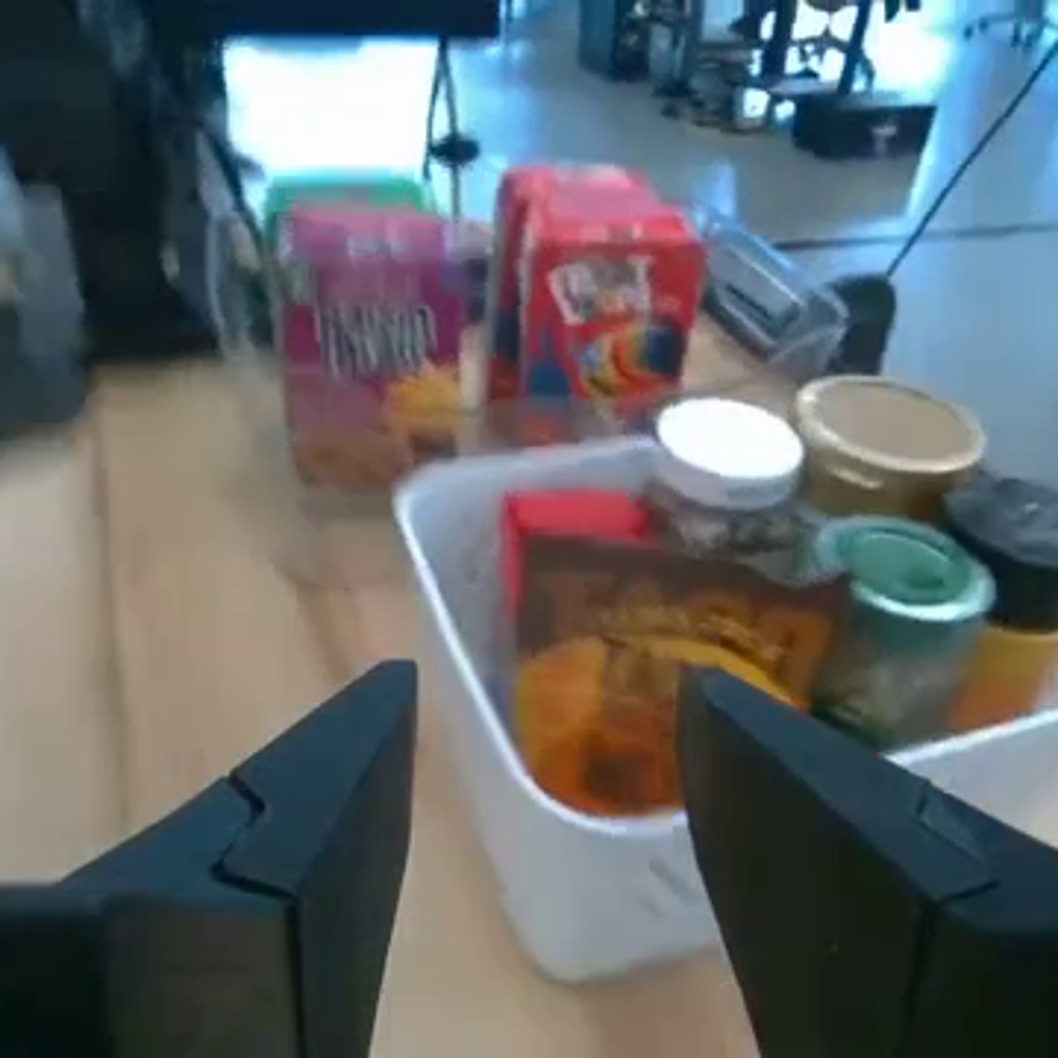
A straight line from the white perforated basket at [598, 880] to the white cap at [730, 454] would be 5.2 inches long.
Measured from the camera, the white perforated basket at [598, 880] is 8.9 inches away.
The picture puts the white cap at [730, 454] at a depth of 11.4 inches.
